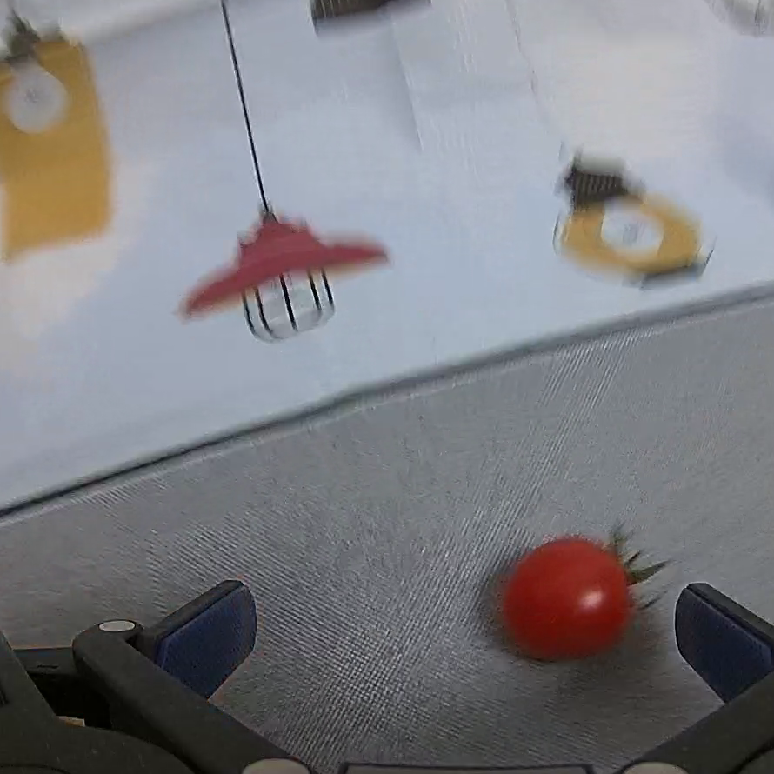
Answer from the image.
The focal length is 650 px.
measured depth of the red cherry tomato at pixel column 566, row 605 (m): 0.15
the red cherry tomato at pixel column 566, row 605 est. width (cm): 3
